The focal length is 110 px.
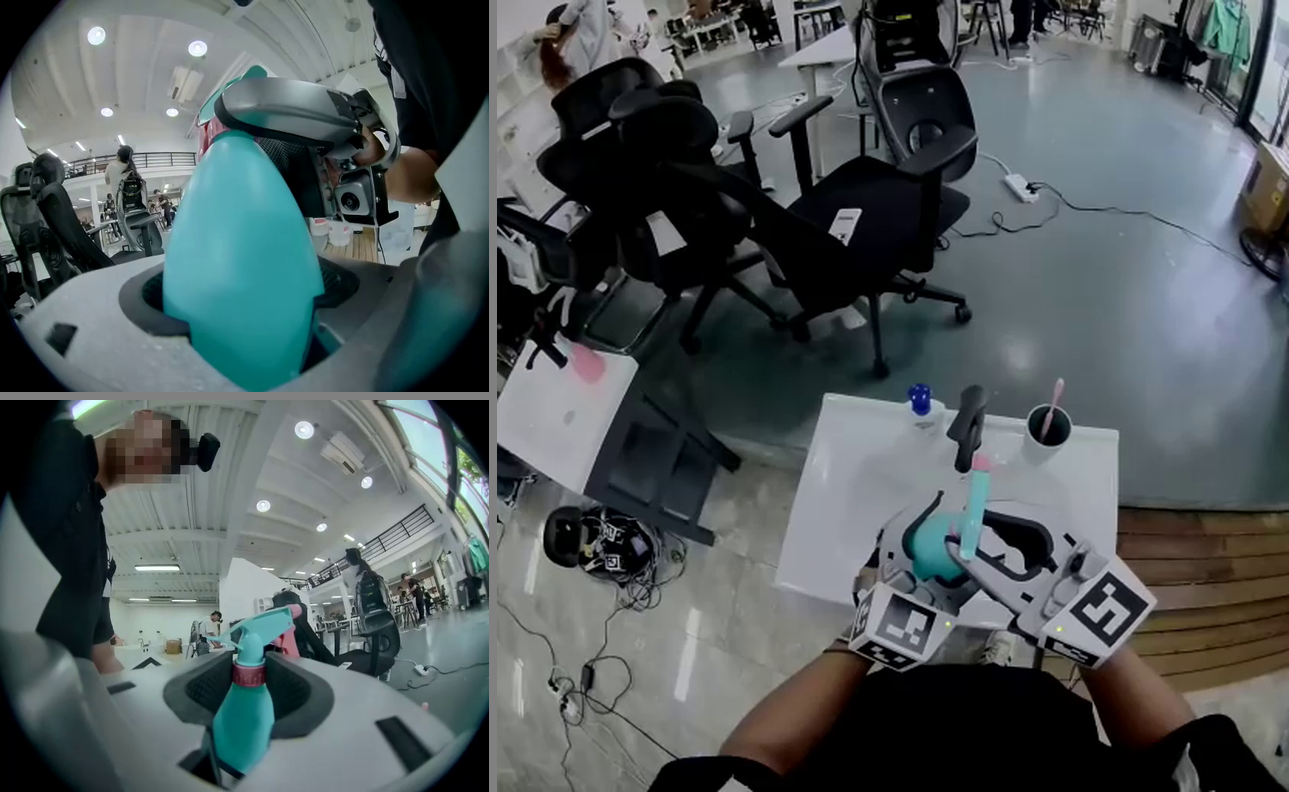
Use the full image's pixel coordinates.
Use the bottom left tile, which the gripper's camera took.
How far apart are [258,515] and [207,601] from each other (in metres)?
4.93

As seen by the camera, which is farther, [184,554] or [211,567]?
[211,567]

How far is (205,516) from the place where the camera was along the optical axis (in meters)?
1.65

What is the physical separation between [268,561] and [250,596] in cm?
439.3

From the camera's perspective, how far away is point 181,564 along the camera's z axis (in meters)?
2.87

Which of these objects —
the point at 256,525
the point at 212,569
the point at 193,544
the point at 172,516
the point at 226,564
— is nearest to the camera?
the point at 172,516

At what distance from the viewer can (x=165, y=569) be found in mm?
2378

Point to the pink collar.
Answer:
(249, 674)

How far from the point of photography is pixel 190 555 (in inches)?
103.50

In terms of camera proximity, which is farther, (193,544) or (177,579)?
(177,579)

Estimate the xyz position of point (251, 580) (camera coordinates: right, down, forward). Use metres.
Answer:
(0.095, -0.560, 4.340)

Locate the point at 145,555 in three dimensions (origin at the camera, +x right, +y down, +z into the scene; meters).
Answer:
(-2.641, -1.011, 2.238)

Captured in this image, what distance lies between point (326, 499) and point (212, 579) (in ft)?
19.40

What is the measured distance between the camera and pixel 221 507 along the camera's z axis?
152.7 cm

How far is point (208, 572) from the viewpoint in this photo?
361.4 cm

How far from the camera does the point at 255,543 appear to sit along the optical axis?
21.120 ft

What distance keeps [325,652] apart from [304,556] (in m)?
7.22

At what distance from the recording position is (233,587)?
3.81 metres
